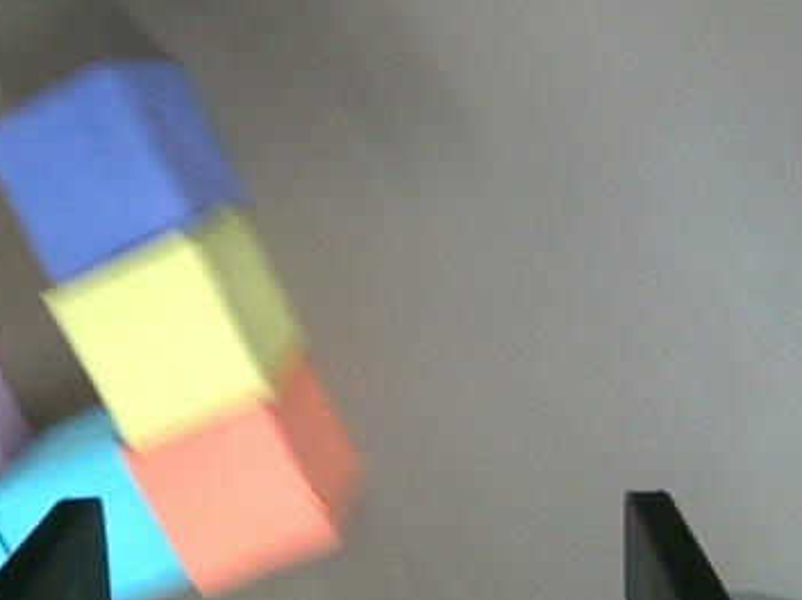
the blue-purple block at (110, 162) - width: 0.08m
the blue-purple block at (110, 162) depth (from camera): 0.31m
